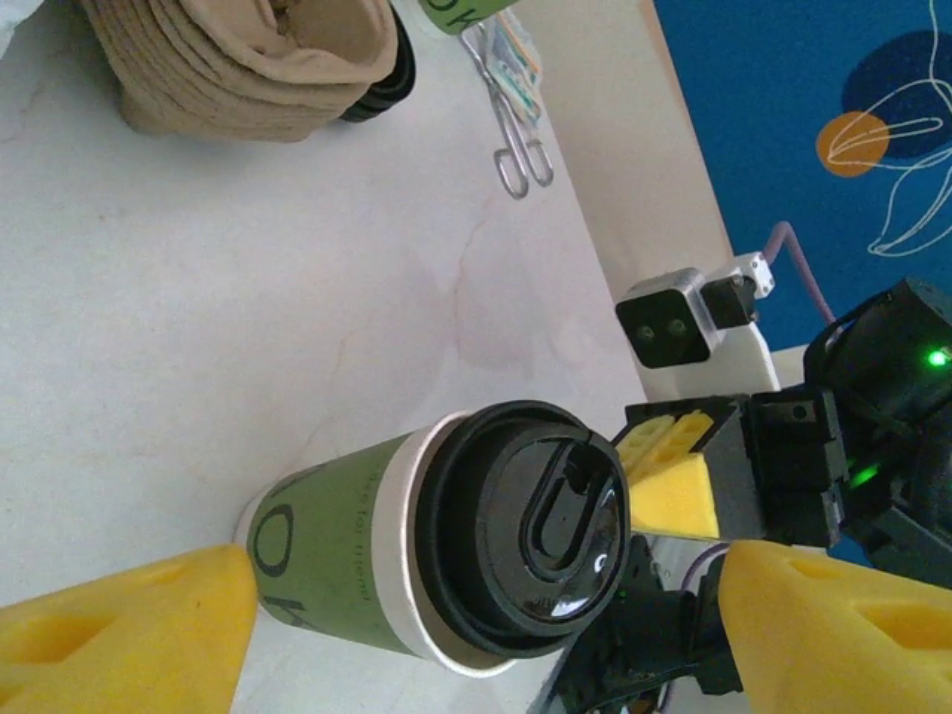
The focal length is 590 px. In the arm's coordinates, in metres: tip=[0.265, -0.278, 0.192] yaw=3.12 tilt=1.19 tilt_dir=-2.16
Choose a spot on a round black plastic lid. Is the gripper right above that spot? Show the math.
Round black plastic lid: pixel (524, 494)
Going straight down, the gripper lands at: (53, 608)
Error right in the image ≈ 0.076 m
Error up in the image ≈ 0.032 m
Image right, in the arm's axes = (cos(yaw), sin(yaw)) = (cos(3.12), sin(3.12)) = (-1.000, 0.022)
Image up, in the arm's axes = (-sin(yaw), cos(yaw)) = (-0.022, -1.000)
Move = error right · image right + error up · image up = 0.076 · (-1.000, 0.022) + 0.032 · (-0.022, -1.000) = (-0.077, -0.030) m
New position = tip + move = (0.265, -0.278) + (-0.077, -0.030) = (0.188, -0.308) m
Length of the move = √((-0.077)² + (-0.030)²) = 0.083 m
Lined up (within 0.02 m)? 0.083 ≥ 0.02, so no
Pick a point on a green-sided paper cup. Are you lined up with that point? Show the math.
Green-sided paper cup: pixel (329, 534)
Going straight down, the gripper lands at: (53, 608)
Error right in the image ≈ 0.052 m
Error up in the image ≈ 0.022 m
Image right, in the arm's axes = (cos(yaw), sin(yaw)) = (cos(3.12), sin(3.12)) = (-1.000, 0.022)
Image up, in the arm's axes = (-sin(yaw), cos(yaw)) = (-0.022, -1.000)
Move = error right · image right + error up · image up = 0.052 · (-1.000, 0.022) + 0.022 · (-0.022, -1.000) = (-0.052, -0.021) m
New position = tip + move = (0.265, -0.278) + (-0.052, -0.021) = (0.213, -0.299) m
Length of the move = √((-0.052)² + (-0.021)²) = 0.056 m
Lined up (within 0.02 m)? 0.056 ≥ 0.02, so no
